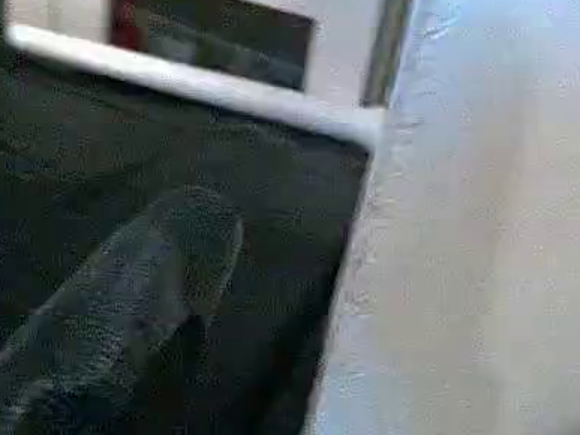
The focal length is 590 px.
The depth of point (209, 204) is 3.9 inches.
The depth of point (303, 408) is 10.2 inches.
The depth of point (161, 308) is 3.1 inches.
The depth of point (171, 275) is 3.3 inches.
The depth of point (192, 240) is 3.6 inches.
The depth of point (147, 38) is 27.7 inches.
